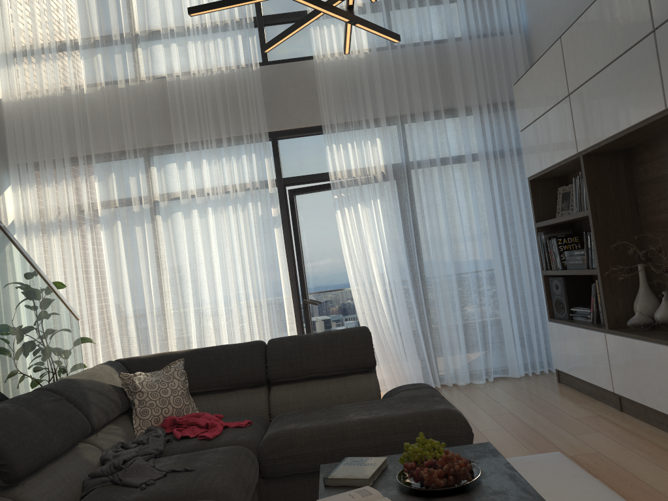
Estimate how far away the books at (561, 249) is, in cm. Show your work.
Opposite edges: (560, 236), (565, 268)
Real span ≈ 25.5 cm
Span in the image = √((565 - 560)² + (268 - 236)²) = 32 px
Focal length ≈ 580 px
Distance from the camera = focal length · real span / span in the image = 580 · 25.5 / 32 = 462.2 cm
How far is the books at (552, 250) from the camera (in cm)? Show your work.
Opposite edges: (554, 231), (554, 270)
Real span ≈ 31.1 cm
Span in the image = 270 - 231 = 39 px
Distance from the camera = focal length · real span / span in the image = 580 · 31.1 / 39 = 462.5 cm
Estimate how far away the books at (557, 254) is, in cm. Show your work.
Opposite edges: (556, 233), (556, 270)
Real span ≈ 28.9 cm
Span in the image = 270 - 233 = 37 px
Distance from the camera = focal length · real span / span in the image = 580 · 28.9 / 37 = 453.0 cm
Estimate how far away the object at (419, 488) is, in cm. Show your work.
Opposite edges: (397, 482), (481, 474)
Real span ≈ 29.5 cm
Span in the image = √((481 - 397)² + (482 - 474)²) = 84 px
Distance from the camera = focal length · real span / span in the image = 580 · 29.5 / 84 = 203.7 cm
